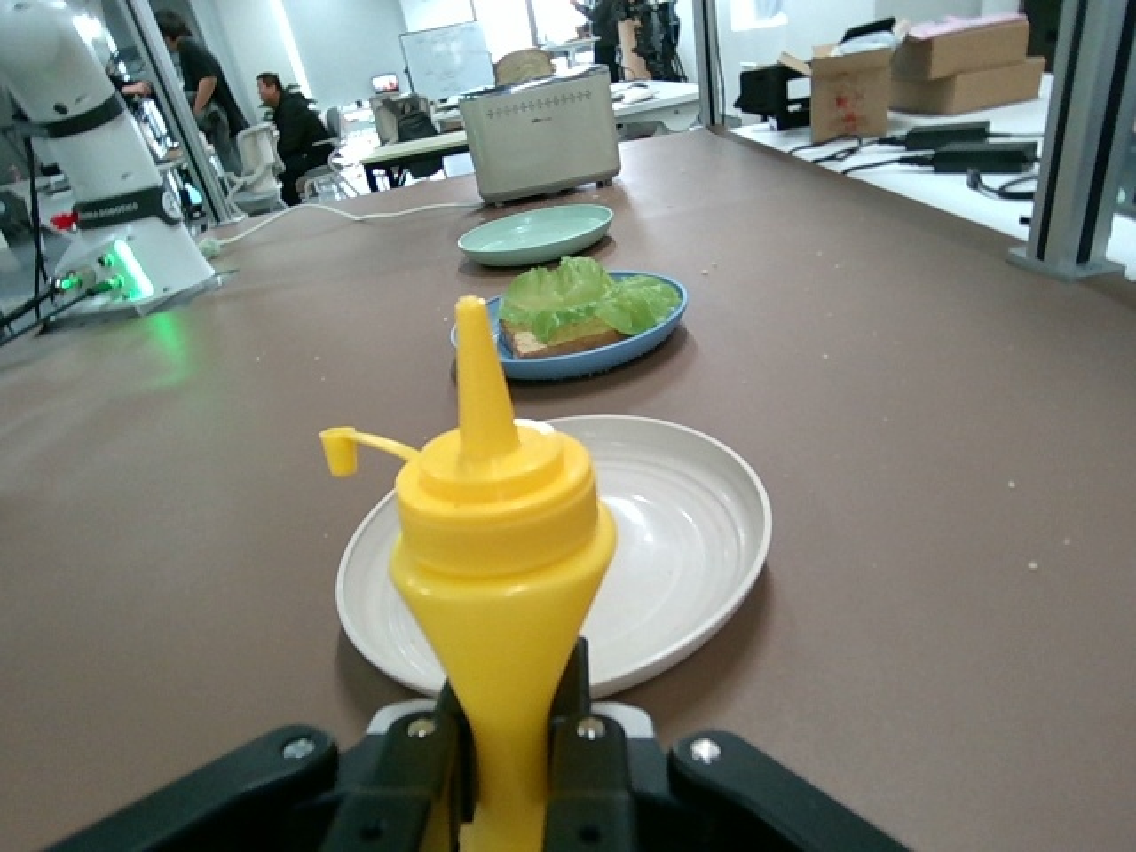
Q: Quick one: depth of the yellow squeeze bottle?
A. 11 mm B. 24 mm C. 50 mm D. 106 mm
A: D. 106 mm
Q: Width of the toaster please.
A. 373 mm B. 797 mm C. 175 mm D. 1701 mm
A: C. 175 mm
Q: Please estimate the real-world length of the toaster, taking its longest visible dimension.
A. 129 mm B. 247 mm
A: B. 247 mm
Q: What distance is the toaster from the camera at?
A. 677 mm B. 1131 mm C. 243 mm D. 405 mm
A: B. 1131 mm
